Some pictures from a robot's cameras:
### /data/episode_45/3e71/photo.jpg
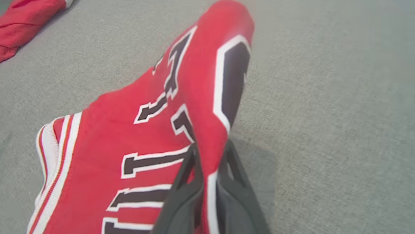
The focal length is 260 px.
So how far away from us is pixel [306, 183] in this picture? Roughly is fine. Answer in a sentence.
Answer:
Its depth is about 7 in.
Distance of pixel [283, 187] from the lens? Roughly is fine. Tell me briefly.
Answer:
7 in, roughly.
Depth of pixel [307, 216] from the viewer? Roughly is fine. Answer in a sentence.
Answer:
It's roughly 7 in from the lens.
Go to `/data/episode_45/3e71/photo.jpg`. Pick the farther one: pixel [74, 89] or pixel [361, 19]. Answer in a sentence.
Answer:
Pixel [74, 89] is the more distant one.
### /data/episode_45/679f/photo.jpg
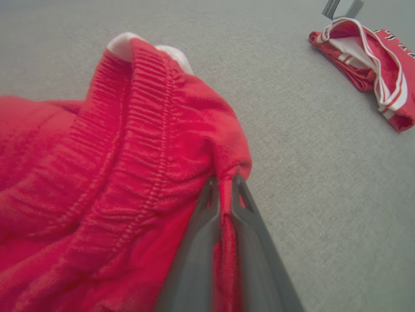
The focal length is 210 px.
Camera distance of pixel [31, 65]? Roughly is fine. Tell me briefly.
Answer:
About 7 in.
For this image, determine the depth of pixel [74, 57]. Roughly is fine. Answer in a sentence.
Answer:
The depth is 8 in.
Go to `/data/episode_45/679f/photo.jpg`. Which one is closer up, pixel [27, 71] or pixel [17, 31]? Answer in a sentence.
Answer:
It looks like pixel [27, 71] is nearer.
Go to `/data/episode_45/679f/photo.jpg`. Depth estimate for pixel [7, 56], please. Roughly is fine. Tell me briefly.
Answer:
About 8 in.
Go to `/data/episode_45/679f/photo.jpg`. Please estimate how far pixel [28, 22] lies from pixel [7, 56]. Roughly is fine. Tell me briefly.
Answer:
Roughly 3 in in a straight line.
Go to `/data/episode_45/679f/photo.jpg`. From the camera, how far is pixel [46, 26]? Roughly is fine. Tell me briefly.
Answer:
9 in.
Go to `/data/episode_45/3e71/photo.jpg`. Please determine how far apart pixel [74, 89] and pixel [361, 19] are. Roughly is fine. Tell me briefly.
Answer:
About 13 in, straight-line.
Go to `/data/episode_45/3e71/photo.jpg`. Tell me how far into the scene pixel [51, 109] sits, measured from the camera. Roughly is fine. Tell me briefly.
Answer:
12 in.
